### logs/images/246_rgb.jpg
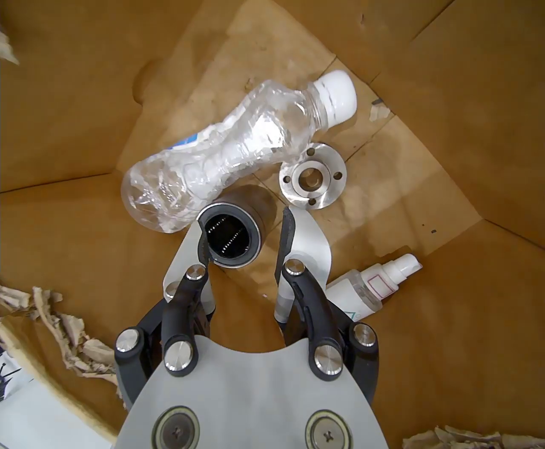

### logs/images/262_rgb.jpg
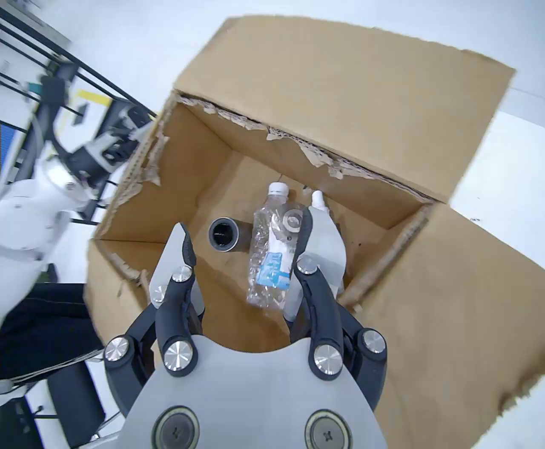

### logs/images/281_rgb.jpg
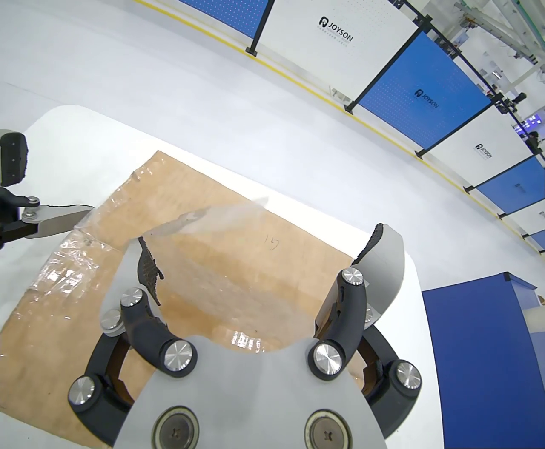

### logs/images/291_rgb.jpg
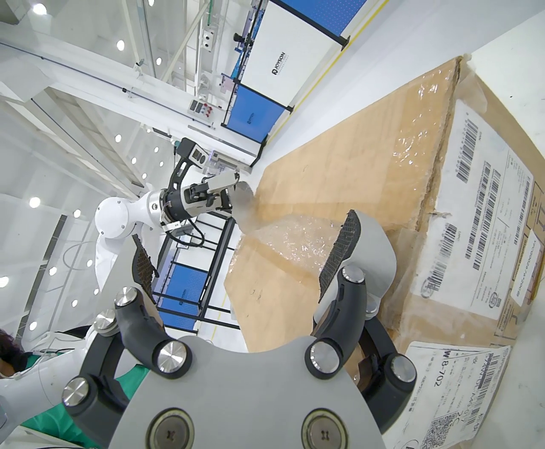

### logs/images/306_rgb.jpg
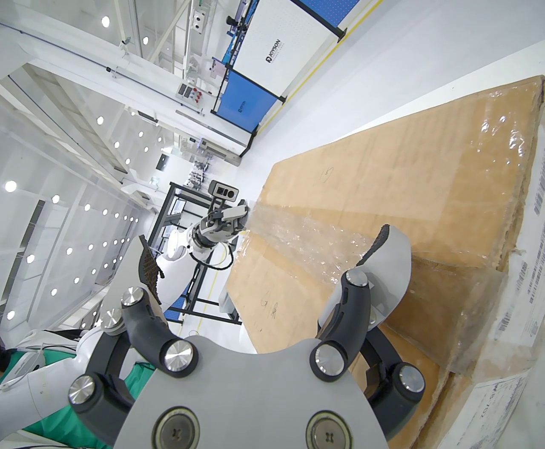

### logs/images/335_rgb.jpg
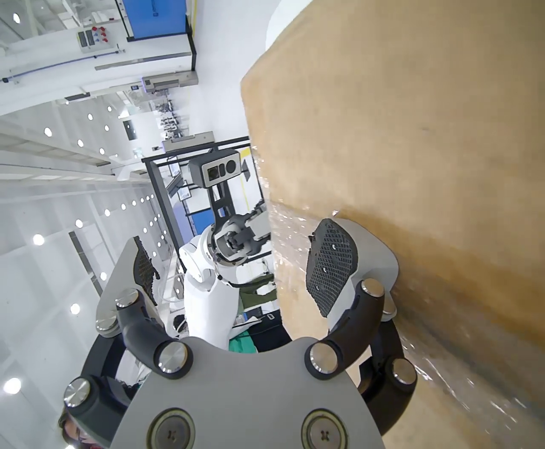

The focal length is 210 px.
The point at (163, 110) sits 173.0 inches from the camera.
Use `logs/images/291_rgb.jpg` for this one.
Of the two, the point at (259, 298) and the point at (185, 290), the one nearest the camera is the point at (259, 298).
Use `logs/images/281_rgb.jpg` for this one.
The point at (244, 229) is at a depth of 9.1 inches.
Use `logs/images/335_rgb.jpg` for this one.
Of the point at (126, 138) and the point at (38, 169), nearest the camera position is the point at (38, 169).
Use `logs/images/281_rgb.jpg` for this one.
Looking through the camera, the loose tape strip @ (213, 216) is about 8.6 inches away.
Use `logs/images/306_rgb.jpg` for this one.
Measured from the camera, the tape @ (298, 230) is 8.6 inches away.
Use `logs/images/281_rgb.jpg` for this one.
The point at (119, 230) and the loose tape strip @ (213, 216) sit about 3.3 inches from each other.
